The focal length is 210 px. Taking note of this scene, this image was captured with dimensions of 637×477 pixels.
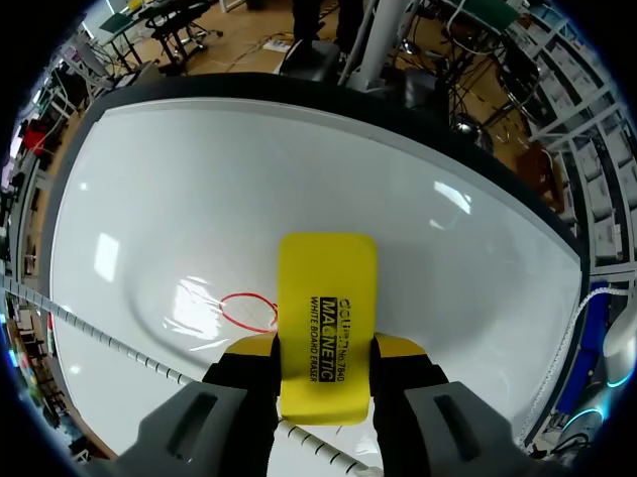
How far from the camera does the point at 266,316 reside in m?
0.128

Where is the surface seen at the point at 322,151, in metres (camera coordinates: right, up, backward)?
(0.003, 0.064, -0.147)

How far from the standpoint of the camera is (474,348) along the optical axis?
128 millimetres

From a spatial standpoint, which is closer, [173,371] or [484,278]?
[173,371]

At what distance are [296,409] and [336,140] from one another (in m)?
0.175

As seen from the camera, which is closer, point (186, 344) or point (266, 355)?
point (266, 355)

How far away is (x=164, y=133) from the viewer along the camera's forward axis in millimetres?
147

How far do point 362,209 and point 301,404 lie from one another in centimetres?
12.5

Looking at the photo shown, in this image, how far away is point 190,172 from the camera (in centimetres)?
14.1

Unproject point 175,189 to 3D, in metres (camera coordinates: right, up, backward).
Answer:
(-0.115, 0.040, -0.139)

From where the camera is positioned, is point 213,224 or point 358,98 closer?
point 213,224

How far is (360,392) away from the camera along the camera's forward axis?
82 millimetres

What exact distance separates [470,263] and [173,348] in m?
0.246

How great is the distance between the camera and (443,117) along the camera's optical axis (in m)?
0.651

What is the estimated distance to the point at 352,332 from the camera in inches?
3.47

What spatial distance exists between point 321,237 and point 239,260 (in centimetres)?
6.6

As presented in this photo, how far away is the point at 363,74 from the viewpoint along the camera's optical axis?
0.662 m

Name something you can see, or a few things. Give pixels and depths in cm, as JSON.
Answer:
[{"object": "eraser", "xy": [327, 331], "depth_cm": 8.8}]
